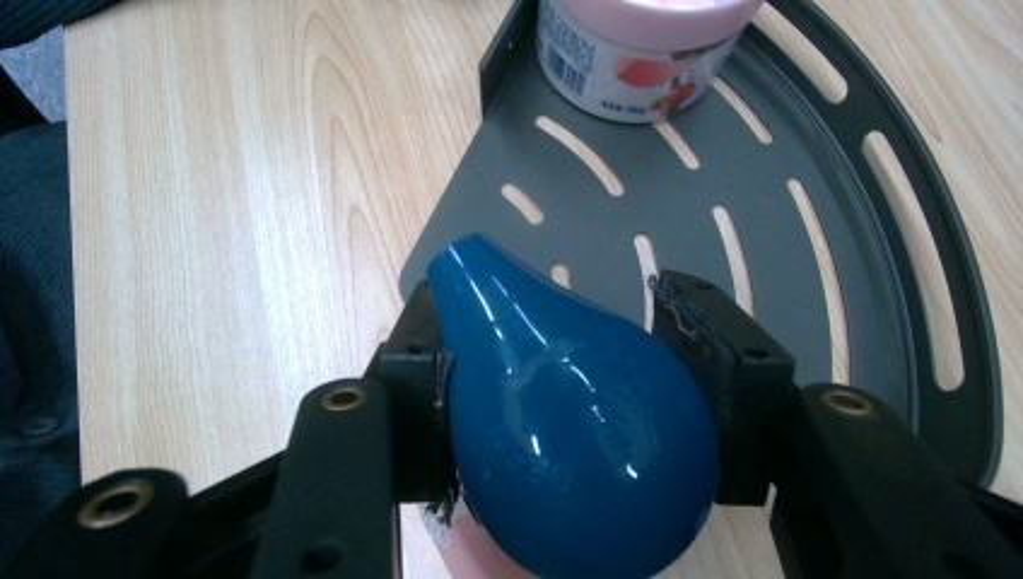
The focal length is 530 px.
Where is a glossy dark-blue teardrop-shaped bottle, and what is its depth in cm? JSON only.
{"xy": [585, 435], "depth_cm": 7.0}
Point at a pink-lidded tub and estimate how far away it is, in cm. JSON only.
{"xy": [633, 54], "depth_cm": 20.9}
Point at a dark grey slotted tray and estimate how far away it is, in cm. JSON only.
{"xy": [585, 235], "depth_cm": 23.9}
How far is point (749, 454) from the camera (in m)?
0.077
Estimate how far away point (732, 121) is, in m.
0.258
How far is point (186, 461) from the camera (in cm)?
20.7
